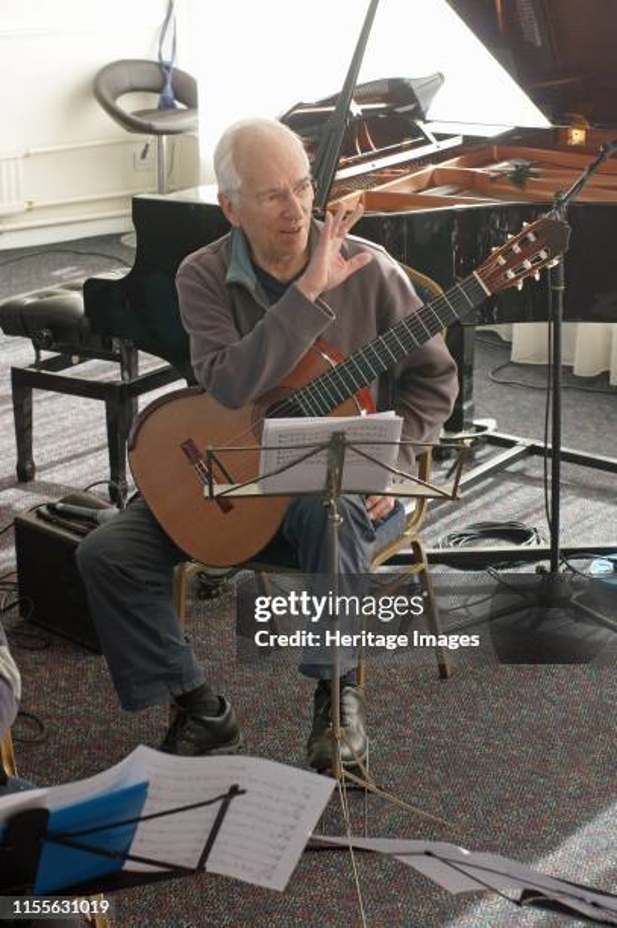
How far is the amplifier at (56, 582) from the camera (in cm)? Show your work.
Endpoints: (18, 515), (99, 652)
True size ~ 38.7 cm
Size in the image = sqrt((99 - 18)**2 + (652 - 515)**2) = 159 px
Focal length ~ 1450 px
Depth = focal length * true size / size in the image = 1450 * 38.7 / 159 = 352.9 cm
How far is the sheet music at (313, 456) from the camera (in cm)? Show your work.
Endpoints: (259, 452), (400, 452)
True size ~ 23.8 cm
Size in the image = 400 - 259 = 141 px
Depth = focal length * true size / size in the image = 1450 * 23.8 / 141 = 244.8 cm
